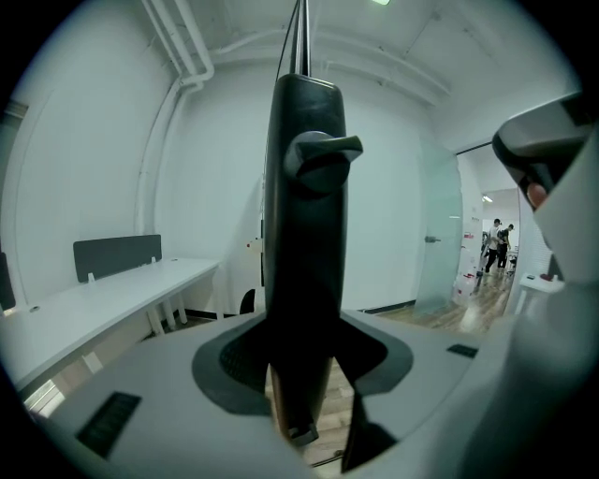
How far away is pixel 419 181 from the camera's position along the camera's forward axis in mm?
1513

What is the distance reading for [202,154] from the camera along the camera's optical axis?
1.212 metres

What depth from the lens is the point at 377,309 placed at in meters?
1.592

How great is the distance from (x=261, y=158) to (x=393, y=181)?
1544mm

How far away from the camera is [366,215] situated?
147.1 centimetres

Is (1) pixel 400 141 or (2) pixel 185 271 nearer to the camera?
(2) pixel 185 271

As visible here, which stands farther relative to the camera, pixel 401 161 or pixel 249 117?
pixel 401 161

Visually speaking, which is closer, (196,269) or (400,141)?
(196,269)

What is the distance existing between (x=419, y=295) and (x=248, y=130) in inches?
111.65

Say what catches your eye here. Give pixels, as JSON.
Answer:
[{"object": "black knob", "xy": [322, 155]}]

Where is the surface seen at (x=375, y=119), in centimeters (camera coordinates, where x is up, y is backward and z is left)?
(158.3, -137.6, -97.6)

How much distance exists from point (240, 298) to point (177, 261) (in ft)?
2.469

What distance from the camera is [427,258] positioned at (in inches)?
55.60

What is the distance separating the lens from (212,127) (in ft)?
3.902

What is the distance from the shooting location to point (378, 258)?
5.043ft

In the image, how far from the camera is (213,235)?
131.2 cm

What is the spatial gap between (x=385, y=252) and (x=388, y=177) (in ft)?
2.980

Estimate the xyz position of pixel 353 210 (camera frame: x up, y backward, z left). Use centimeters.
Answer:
(31.6, -145.1, -56.4)
